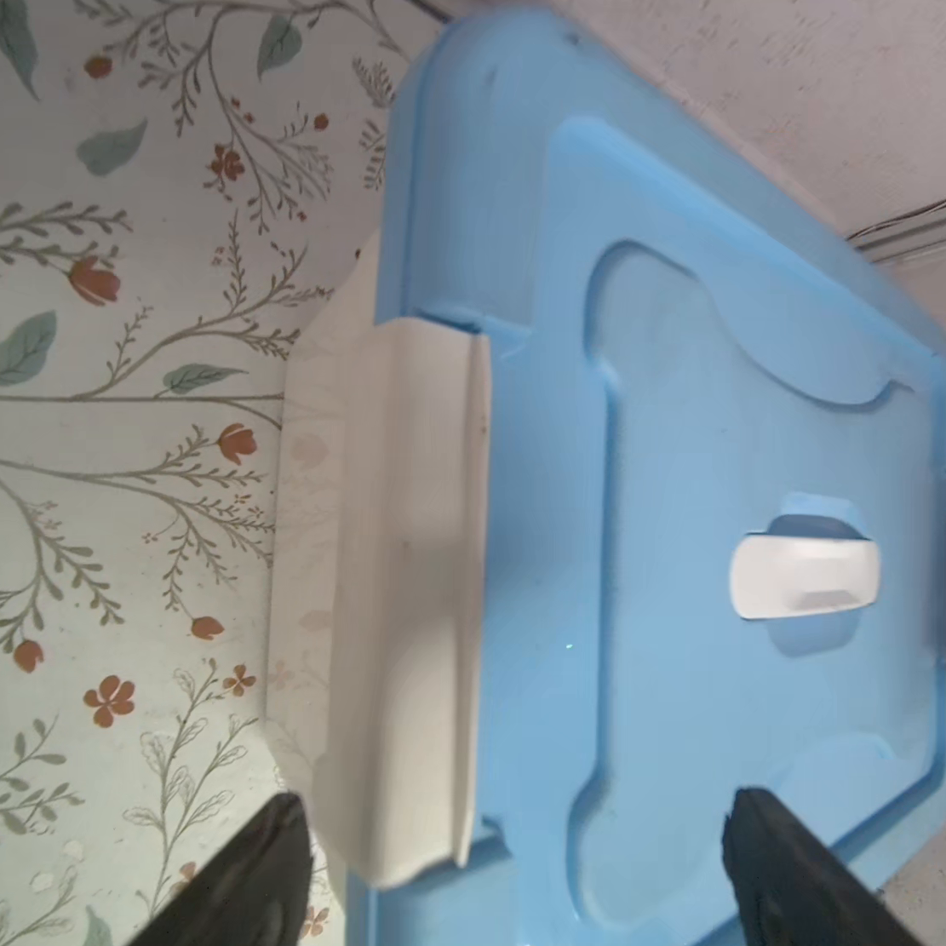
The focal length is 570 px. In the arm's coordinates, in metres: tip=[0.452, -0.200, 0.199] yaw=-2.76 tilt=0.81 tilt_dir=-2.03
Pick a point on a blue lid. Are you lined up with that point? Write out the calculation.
Blue lid: pixel (726, 381)
Where the gripper would land, going straight down: (476, 795)
Offset right in the image ≈ 0.093 m
Offset up in the image ≈ 0.086 m
Image right, in the arm's axes = (cos(yaw), sin(yaw)) = (cos(-2.76), sin(-2.76)) = (-0.928, -0.372)
Image up, in the arm's axes = (-sin(yaw), cos(yaw)) = (0.372, -0.928)
Move = offset right × image right + offset up × image up = 0.093 × (-0.928, -0.372) + 0.086 × (0.372, -0.928) = (-0.054, -0.114) m
Goal = tip + move = (0.452, -0.200) + (-0.054, -0.114) = (0.398, -0.314) m
Length of the move = √((-0.054)² + (-0.114)²) = 0.126 m
Lined up (within 0.02 m)? 0.126 ≥ 0.02, so no
